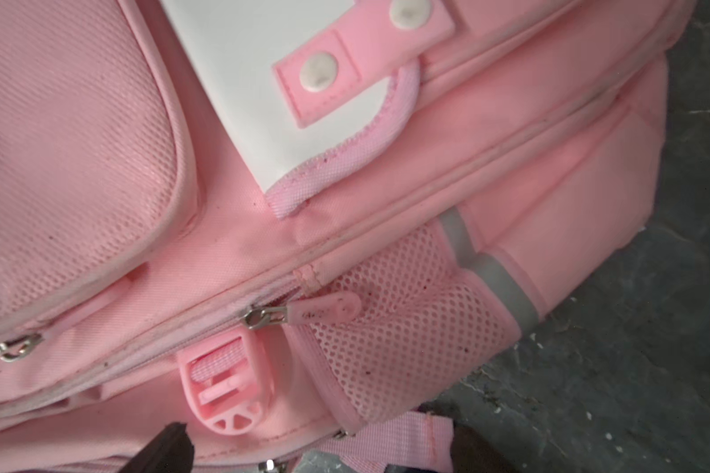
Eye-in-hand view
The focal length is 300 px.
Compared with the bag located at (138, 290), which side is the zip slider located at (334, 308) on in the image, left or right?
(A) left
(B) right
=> (B)
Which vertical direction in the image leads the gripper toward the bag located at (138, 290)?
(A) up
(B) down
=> (A)
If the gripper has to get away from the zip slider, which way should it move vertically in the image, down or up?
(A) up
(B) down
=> (B)
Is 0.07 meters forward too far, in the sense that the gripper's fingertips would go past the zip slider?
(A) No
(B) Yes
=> (B)
